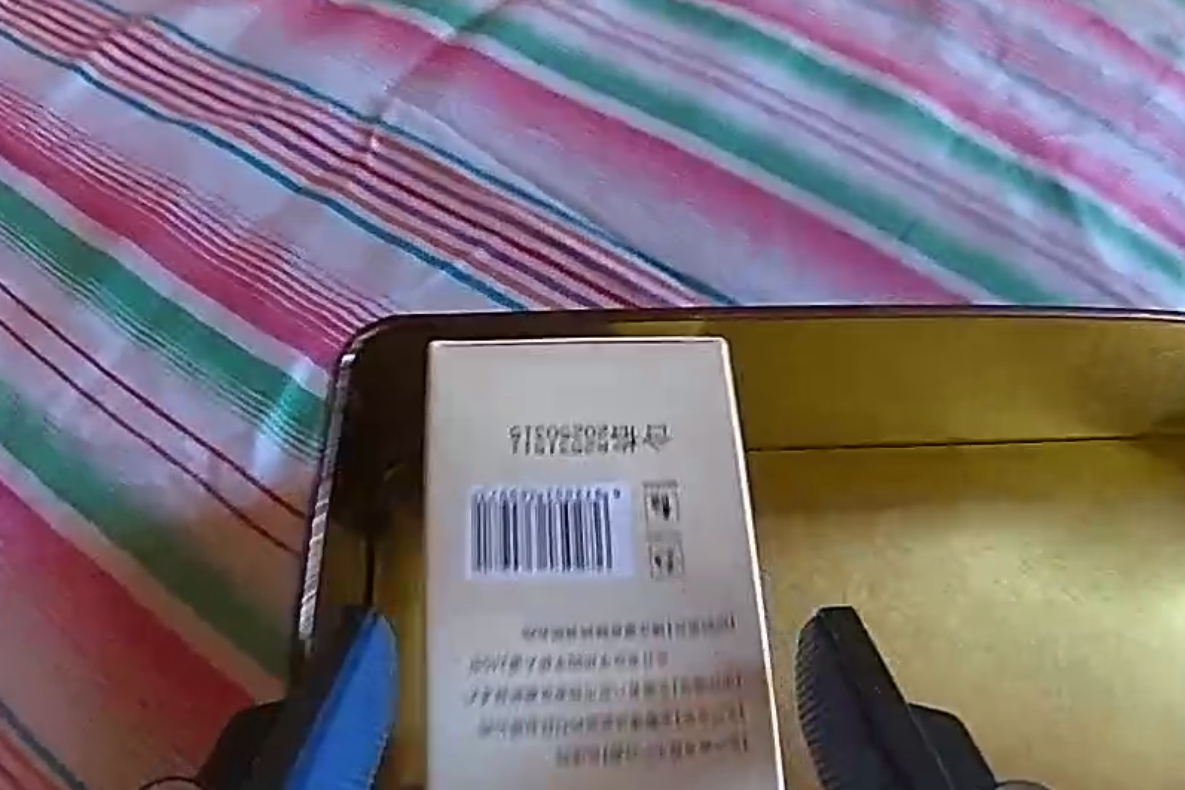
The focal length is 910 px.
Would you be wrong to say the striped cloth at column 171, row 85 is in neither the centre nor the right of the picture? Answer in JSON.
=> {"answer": "no"}
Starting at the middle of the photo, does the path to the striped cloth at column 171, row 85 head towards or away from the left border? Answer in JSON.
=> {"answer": "towards"}
